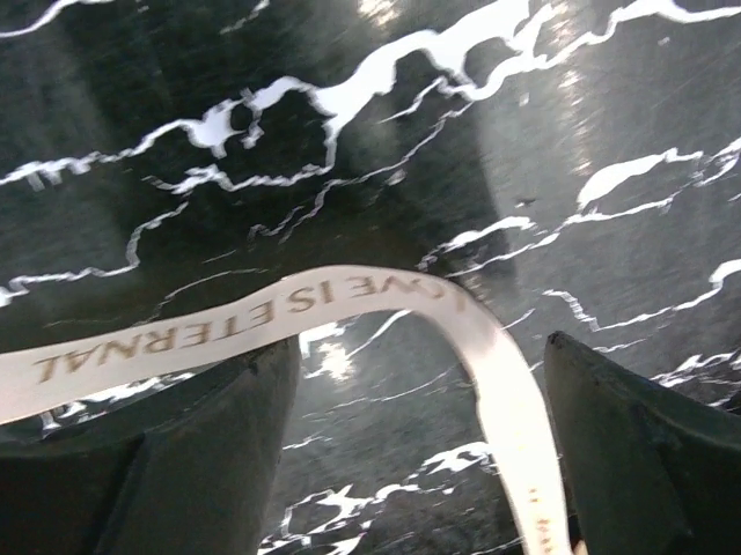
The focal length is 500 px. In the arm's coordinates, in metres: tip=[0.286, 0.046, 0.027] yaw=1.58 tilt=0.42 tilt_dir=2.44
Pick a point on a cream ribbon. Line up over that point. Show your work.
Cream ribbon: at (7, 386)
Going straight down, the gripper lands at: (409, 322)
Gap right in the picture ≈ -0.109 m
Gap up in the picture ≈ 0.003 m
Picture right, in the arm's axes = (cos(yaw), sin(yaw)) = (cos(1.58), sin(1.58)) = (-0.009, 1.000)
Picture up, in the arm's axes = (-sin(yaw), cos(yaw)) = (-1.000, -0.009)
Move = gap right * picture right + gap up * picture up = -0.109 * (-0.009, 1.000) + 0.003 * (-1.000, -0.009) = (-0.002, -0.109) m
Goal = tip + move = (0.286, 0.046) + (-0.002, -0.109) = (0.284, -0.063) m
Distance to move = sqrt((-0.002)^2 + (-0.109)^2) = 0.109 m
Lined up already (within 0.02 m)? 0.109 >= 0.02, so no
